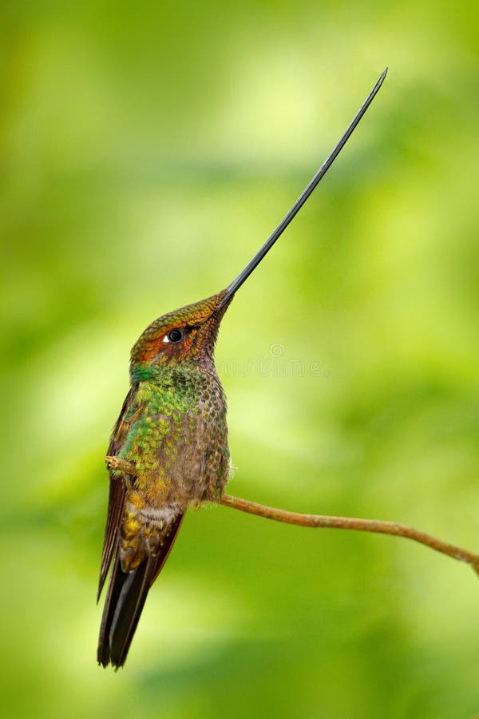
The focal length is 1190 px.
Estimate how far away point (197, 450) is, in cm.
35.6
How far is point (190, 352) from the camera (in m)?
0.360
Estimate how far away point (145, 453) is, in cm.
35.0
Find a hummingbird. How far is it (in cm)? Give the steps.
Position in the image: (169, 442)
Edges: (97, 657), (385, 73)
Apparent size = √((385 - 97)² + (657 - 73)²) = 651 px
Actual size ≈ 19.5 cm
Distance from the camera = focal length × actual size / apparent size = 1190 × 19.5 / 651 = 35.6 cm
